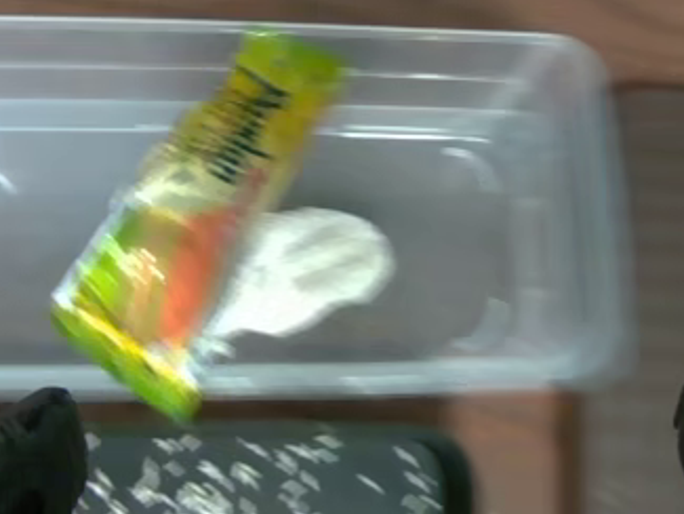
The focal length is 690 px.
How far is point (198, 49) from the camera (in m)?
0.27
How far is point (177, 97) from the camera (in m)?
0.32
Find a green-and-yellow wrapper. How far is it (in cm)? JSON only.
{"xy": [133, 295], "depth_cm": 22.7}
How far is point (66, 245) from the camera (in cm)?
33.3
